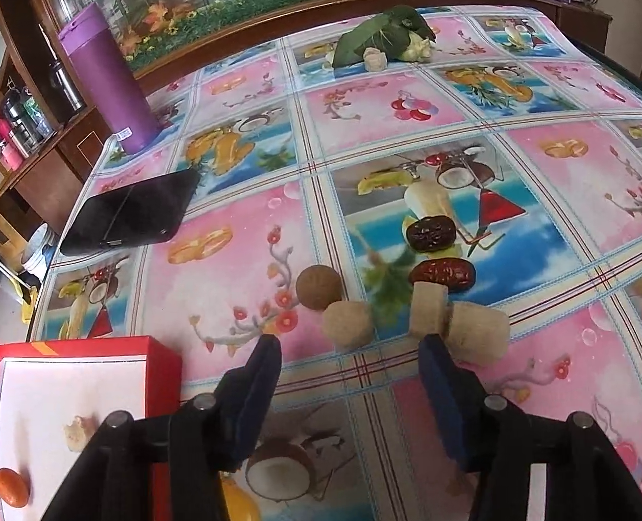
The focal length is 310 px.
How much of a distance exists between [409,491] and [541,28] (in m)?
0.626

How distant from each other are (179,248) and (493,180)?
0.224m

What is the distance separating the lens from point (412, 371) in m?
0.130

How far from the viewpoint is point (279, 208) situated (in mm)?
209

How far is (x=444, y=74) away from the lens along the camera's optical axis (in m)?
0.281

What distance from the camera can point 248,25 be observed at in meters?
0.866

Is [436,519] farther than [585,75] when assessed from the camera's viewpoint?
No

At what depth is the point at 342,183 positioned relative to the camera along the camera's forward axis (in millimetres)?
208

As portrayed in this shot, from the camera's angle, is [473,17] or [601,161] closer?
[601,161]

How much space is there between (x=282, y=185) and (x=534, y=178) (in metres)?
0.178

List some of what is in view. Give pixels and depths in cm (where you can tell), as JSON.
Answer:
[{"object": "round brown fruit", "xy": [319, 287], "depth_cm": 14.8}, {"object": "pale rough ball", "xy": [347, 322], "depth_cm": 13.7}, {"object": "black phone", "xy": [130, 214], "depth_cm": 24.1}, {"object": "smooth orange fruit", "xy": [11, 487]}, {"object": "purple tumbler", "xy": [108, 82], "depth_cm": 27.2}]

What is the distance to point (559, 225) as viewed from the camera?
149mm

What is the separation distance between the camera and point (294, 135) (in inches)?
10.26

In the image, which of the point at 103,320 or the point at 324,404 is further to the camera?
the point at 103,320

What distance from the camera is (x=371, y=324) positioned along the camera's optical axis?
0.136 m

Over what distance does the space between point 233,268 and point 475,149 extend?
0.187 metres

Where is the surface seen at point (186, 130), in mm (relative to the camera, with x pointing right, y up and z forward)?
(-168, 158, 336)

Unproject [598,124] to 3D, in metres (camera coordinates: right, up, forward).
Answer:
(0.261, 0.133, 0.189)
